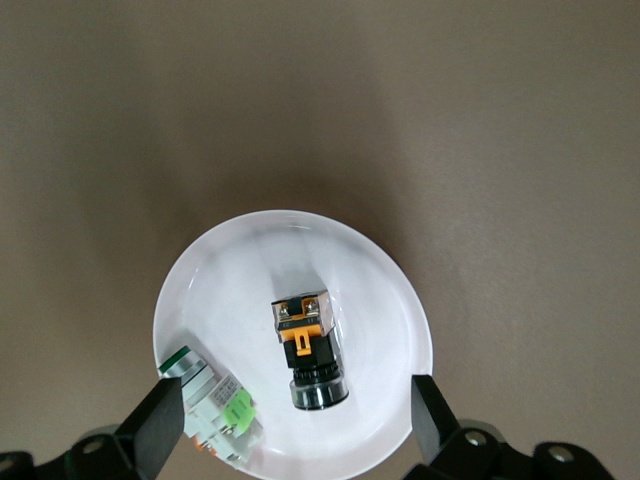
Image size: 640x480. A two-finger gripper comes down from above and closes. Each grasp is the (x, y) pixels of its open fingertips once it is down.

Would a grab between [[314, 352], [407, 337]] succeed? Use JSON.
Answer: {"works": false, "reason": "finger_hits_object"}

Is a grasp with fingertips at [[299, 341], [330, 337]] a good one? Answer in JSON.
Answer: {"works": false, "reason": "too_narrow"}

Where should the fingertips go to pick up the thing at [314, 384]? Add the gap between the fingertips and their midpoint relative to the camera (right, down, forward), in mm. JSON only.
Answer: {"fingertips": [[277, 347], [353, 331]], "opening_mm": 52, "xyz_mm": [-5, 63, 249]}

